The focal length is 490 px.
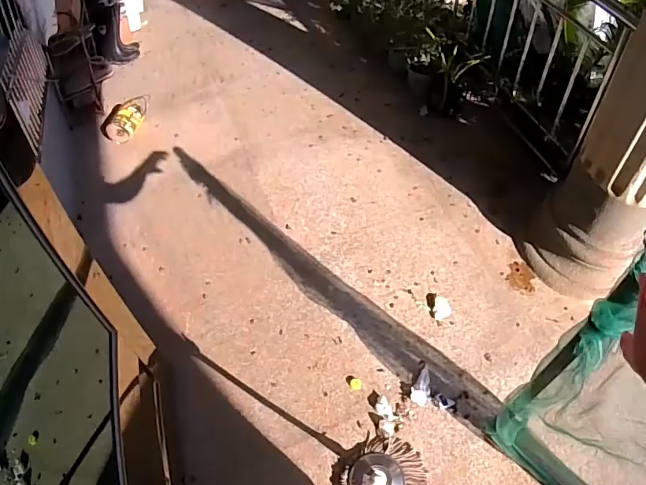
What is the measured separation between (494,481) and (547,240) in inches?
32.40

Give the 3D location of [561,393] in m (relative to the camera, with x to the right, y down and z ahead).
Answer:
(0.463, 0.292, 0.832)

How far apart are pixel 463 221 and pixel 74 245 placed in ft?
4.175

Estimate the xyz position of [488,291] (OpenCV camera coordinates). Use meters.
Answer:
(0.540, 0.158, 1.516)

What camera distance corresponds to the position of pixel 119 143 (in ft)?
6.159

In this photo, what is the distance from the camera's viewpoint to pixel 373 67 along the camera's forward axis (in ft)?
7.152

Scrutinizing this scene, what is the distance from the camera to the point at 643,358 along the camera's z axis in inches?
15.85

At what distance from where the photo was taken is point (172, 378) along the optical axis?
4.306ft

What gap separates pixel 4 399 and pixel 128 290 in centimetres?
54.6

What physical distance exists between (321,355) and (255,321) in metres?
0.235

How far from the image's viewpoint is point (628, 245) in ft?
4.471

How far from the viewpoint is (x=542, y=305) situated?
1.467 m

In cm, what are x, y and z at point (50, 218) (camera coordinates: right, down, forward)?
(-47.1, -5.3, 73.8)

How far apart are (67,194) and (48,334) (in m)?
0.623

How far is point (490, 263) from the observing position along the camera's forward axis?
1.578m

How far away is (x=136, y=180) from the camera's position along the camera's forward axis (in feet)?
5.834

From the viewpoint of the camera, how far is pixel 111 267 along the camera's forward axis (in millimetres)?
1533
